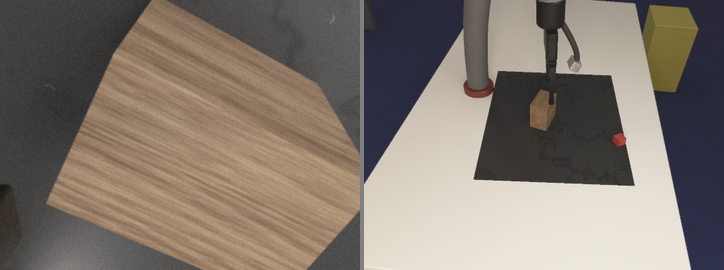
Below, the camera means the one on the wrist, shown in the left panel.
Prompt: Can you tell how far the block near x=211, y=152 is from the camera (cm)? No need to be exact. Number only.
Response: 10

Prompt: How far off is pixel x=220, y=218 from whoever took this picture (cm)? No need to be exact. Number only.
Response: 11

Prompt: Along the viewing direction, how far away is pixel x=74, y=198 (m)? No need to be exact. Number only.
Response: 0.11

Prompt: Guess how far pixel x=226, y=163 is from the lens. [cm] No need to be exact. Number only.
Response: 11

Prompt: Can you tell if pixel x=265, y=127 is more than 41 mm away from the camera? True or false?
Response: True.

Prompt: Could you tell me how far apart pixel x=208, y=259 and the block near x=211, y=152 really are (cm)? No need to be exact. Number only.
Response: 4

